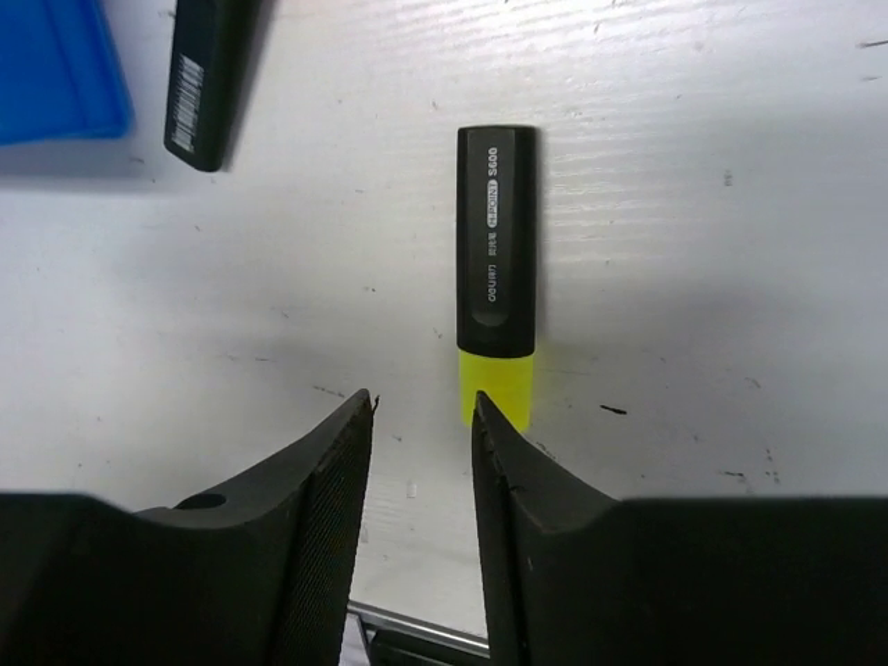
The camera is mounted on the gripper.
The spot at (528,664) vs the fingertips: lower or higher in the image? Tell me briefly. In the image, the spot at (528,664) appears lower than the fingertips.
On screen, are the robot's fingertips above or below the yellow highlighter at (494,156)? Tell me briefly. The robot's fingertips appear below the yellow highlighter at (494,156) in the picture.
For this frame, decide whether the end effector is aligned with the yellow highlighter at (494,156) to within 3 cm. No.
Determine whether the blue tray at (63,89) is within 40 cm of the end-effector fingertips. Yes.
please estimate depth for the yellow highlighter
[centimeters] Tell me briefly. Looks like 16.0 cm.
